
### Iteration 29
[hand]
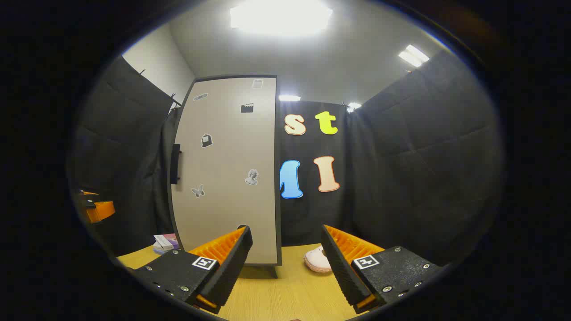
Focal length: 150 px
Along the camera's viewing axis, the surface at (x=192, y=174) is 39.3 cm out.
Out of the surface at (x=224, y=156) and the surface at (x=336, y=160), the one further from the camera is the surface at (x=336, y=160).
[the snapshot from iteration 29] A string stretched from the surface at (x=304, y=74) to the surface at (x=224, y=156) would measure 217.5 cm.
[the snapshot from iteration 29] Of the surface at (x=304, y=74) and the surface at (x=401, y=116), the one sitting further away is the surface at (x=304, y=74).

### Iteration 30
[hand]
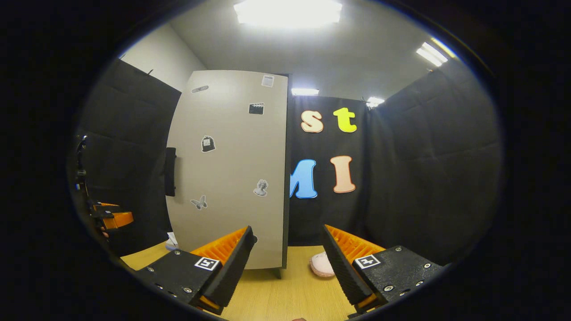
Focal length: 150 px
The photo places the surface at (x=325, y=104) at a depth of 112.7 cm.
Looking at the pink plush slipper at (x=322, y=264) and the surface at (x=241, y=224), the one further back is the pink plush slipper at (x=322, y=264).
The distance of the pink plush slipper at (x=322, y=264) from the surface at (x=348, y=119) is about 118.0 cm.
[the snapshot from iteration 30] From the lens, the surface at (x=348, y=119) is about 107.6 cm away.
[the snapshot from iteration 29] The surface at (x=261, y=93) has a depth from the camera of 46.2 cm.
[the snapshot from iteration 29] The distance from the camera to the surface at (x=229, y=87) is 45.0 cm.
